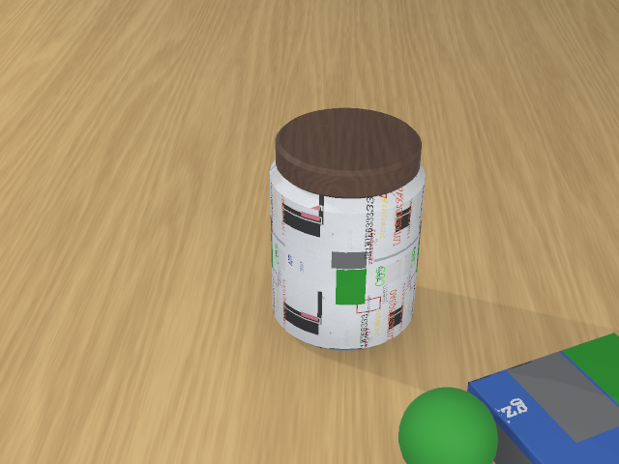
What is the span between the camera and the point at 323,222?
41.1 centimetres

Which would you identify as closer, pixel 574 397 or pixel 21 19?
pixel 574 397

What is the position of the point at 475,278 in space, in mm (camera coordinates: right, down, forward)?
(98, 28, 514)

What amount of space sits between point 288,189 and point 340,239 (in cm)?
3.5

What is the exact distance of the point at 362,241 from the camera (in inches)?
16.33

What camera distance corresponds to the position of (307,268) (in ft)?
1.41

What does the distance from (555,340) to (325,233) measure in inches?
5.79

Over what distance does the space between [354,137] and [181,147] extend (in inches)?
10.05

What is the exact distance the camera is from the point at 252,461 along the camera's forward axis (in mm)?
395

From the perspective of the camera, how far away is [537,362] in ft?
1.34

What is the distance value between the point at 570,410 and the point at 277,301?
160 millimetres

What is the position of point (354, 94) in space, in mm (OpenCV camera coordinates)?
(38, -116, 736)

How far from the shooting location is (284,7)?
3.033 ft

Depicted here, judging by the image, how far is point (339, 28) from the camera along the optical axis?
871 millimetres

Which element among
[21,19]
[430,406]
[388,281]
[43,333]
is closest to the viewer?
[430,406]

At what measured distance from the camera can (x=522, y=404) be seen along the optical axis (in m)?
0.39

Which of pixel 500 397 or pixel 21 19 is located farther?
pixel 21 19
